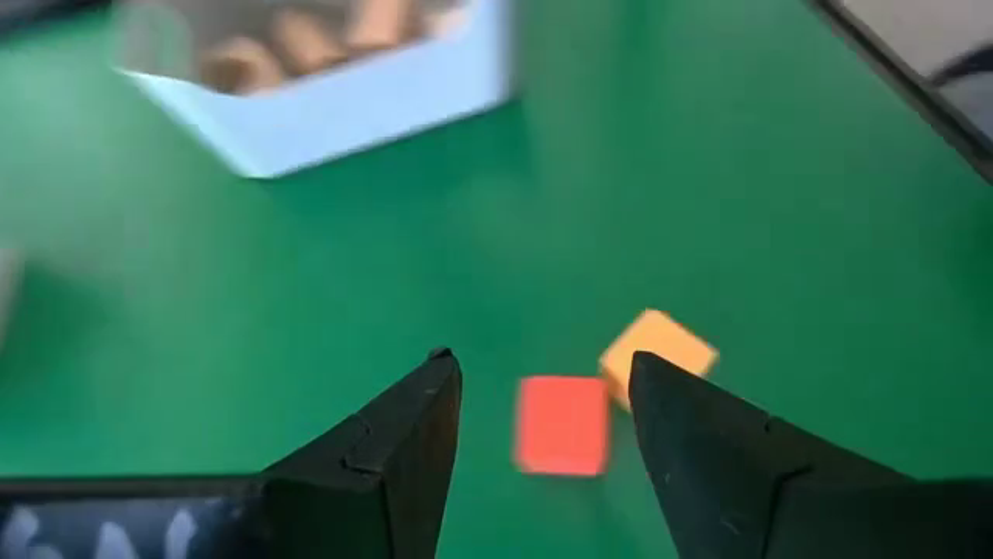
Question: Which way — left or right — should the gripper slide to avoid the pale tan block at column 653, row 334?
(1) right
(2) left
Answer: 2

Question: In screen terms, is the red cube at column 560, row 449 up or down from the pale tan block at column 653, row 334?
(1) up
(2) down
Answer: 2

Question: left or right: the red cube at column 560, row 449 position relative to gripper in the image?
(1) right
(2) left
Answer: 1

